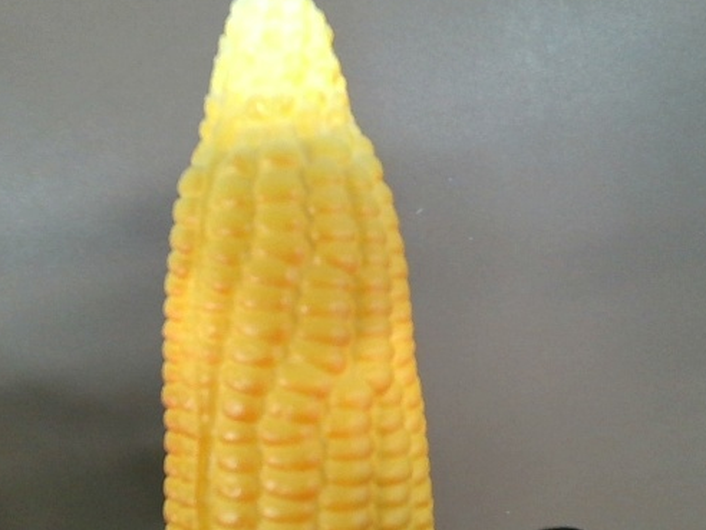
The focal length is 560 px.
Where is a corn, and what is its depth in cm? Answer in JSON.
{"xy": [286, 385], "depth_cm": 8.8}
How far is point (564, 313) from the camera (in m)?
0.338
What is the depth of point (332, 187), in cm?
9.2
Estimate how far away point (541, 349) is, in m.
0.345
